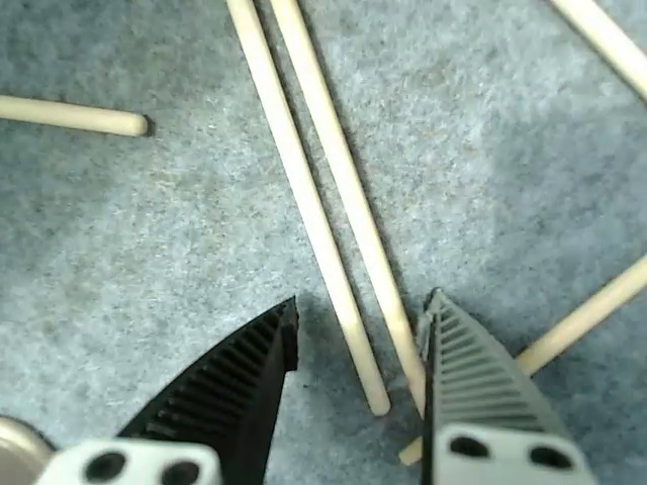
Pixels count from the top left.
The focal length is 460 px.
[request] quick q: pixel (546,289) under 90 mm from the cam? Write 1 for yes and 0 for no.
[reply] 0
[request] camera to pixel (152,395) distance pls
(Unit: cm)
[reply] That's 13.8 cm.
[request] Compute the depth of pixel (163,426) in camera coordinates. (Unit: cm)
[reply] That's 8.5 cm.
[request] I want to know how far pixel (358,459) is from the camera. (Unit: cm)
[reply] Roughly 13.9 cm.
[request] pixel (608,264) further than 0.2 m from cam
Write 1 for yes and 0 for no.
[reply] 0
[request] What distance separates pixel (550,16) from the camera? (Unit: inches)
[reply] The depth is 4.0 in.
